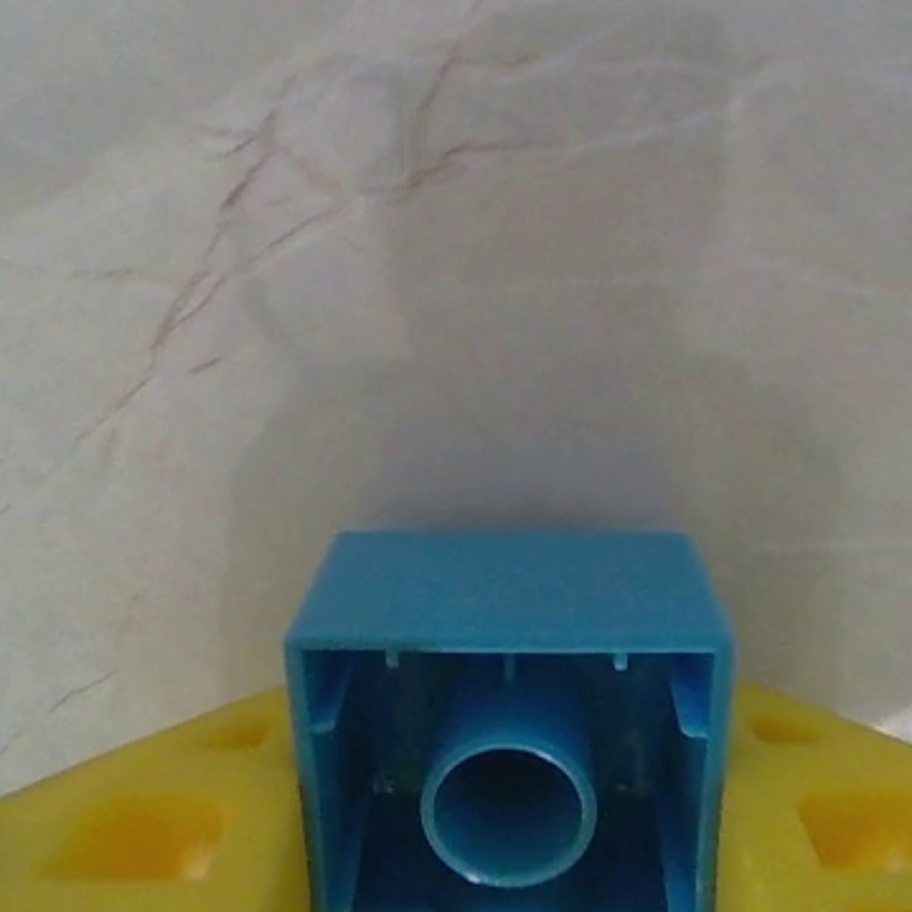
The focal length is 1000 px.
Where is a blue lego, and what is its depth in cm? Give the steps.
Pixel: (514, 694)
Opposite edges: (298, 749), (725, 749)
Span in the image = 725 - 298 = 427 px
Physical span ≈ 3.1 cm
Depth = focal length · physical span / span in the image = 1000 · 3.1 / 427 = 7.3 cm
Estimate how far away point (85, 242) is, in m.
0.090
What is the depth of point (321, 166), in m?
0.088
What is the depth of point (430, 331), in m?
0.091
